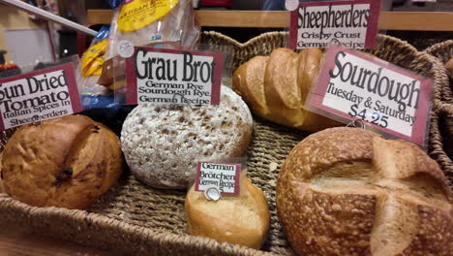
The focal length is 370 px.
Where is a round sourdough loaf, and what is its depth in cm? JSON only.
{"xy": [183, 138], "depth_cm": 49.7}
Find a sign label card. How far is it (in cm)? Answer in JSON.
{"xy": [373, 94], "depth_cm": 47.3}
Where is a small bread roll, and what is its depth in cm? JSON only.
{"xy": [230, 216], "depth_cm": 42.2}
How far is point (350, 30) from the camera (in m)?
0.54
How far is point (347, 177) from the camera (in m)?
0.42
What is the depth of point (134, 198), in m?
0.53
